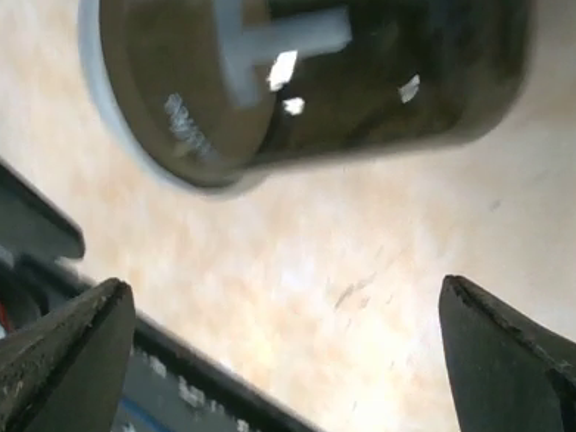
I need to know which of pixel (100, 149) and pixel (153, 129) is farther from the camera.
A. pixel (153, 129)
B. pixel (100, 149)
B
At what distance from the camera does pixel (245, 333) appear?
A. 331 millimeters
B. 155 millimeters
A
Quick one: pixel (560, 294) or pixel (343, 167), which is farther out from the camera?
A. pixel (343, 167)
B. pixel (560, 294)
A
